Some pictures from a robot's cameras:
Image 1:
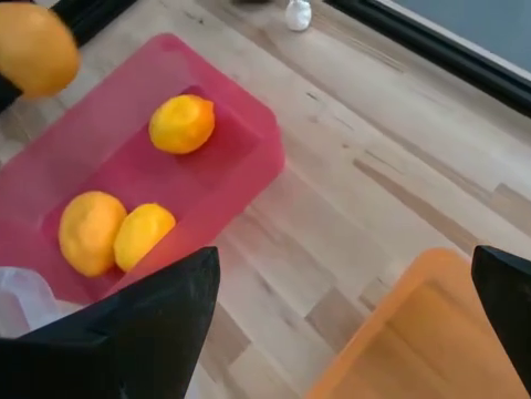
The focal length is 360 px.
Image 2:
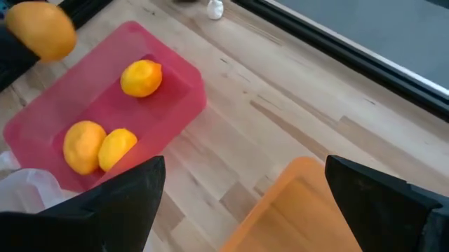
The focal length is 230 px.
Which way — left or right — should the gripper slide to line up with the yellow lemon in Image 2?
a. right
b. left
b. left
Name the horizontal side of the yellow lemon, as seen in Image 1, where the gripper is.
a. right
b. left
a. right
